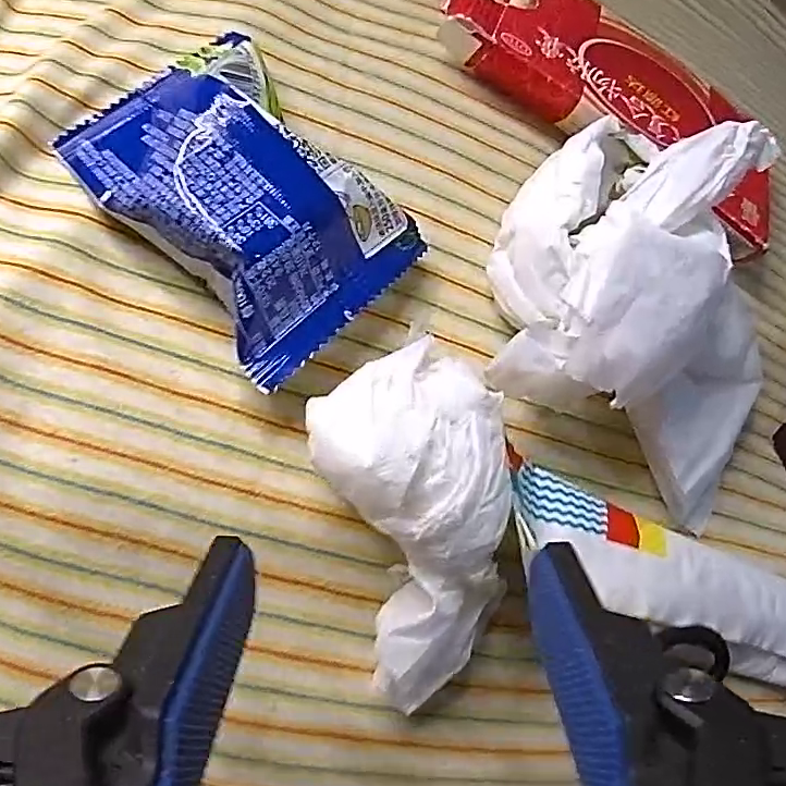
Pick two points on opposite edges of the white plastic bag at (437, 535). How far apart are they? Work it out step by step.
Real span ≈ 7.1 cm
Opposite edges: (385, 356), (471, 650)
Apparent span = sqrt((471 - 385)^2 + (650 - 356)^2) = 306 px
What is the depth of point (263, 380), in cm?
14.9
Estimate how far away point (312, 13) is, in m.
0.200
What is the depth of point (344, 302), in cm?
16.3
